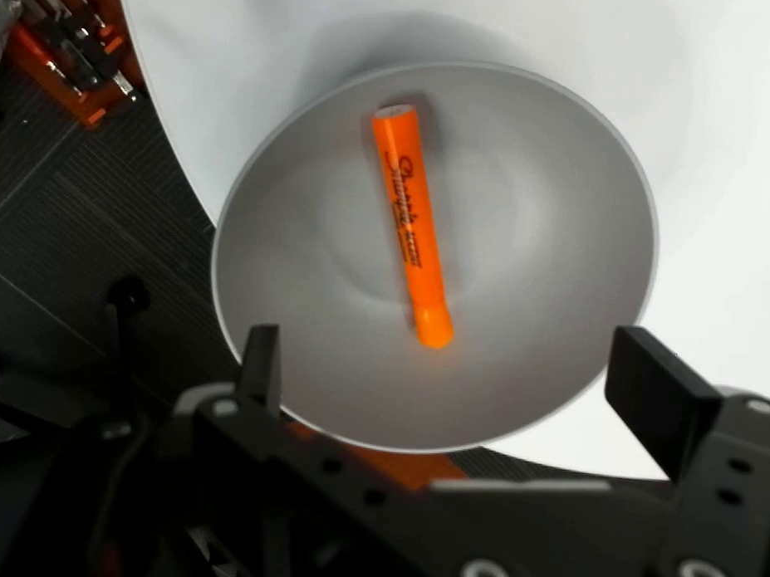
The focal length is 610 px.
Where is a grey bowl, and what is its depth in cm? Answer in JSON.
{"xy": [535, 177], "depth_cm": 28.0}
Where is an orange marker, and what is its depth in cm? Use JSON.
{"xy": [394, 123], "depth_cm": 25.1}
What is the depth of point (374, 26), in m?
0.26
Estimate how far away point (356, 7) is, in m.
0.25
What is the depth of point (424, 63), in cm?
19.7
